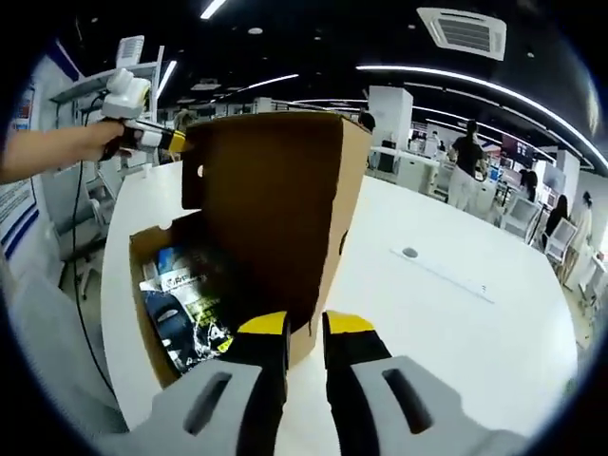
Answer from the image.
<question>how far the glossy dark printed packet near (190, 309) from pixel (407, 315)
Tell me briefly.</question>
<answer>Best guess: 30.2 centimetres.</answer>
<question>How far away does the glossy dark printed packet near (190, 309) sit from the point where this was shot? Tell me briefly.</question>
<answer>The depth is 17.7 centimetres.</answer>
<question>checking depth order, pixel (376, 256) or pixel (376, 185) nearer the camera? Tell me briefly.</question>
<answer>Pixel (376, 256) is nearer the lens.</answer>
<question>Has pixel (407, 315) got more than 20 centimetres of space between it and the camera? Return a boolean.</question>
<answer>True</answer>
<question>Does pixel (208, 91) sit beyond the 1000 centimetres mark from the camera? Return a boolean.</question>
<answer>False</answer>
